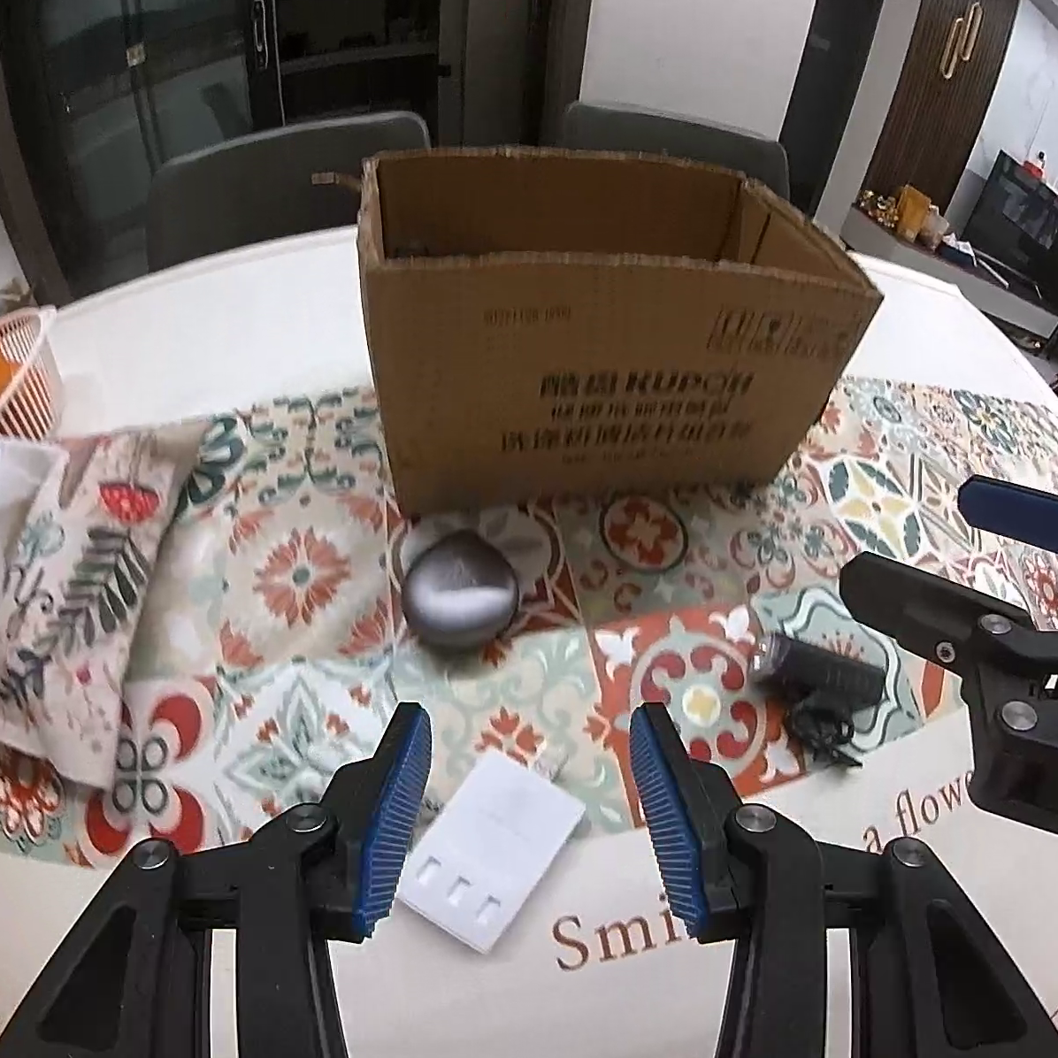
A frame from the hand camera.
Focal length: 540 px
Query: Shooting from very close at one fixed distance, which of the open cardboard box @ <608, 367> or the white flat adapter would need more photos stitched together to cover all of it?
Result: the open cardboard box
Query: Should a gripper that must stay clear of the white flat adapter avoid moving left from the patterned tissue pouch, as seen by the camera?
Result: no
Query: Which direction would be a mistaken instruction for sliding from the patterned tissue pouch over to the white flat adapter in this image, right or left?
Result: left
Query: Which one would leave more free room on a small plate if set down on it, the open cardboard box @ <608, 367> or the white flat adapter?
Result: the white flat adapter
